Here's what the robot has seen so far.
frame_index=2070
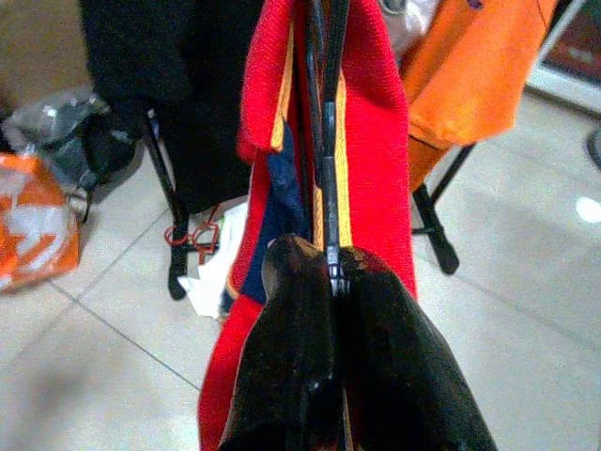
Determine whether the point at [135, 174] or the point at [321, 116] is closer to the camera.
the point at [321, 116]
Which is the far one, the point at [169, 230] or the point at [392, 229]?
the point at [169, 230]
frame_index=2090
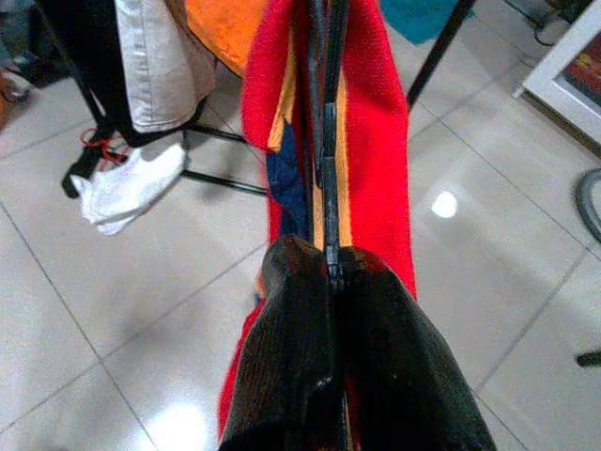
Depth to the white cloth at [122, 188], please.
32.1 inches
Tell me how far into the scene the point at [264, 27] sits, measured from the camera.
4.7 inches
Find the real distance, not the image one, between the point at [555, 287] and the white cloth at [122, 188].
39.6 inches
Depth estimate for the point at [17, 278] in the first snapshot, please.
29.4 inches
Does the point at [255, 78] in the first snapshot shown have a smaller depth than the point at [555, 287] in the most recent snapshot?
yes
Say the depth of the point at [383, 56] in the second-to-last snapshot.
5.1 inches
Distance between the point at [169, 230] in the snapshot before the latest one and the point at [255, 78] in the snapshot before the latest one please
33.1 inches
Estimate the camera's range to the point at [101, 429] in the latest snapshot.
25.5 inches
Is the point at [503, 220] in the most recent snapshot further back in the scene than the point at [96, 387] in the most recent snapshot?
yes
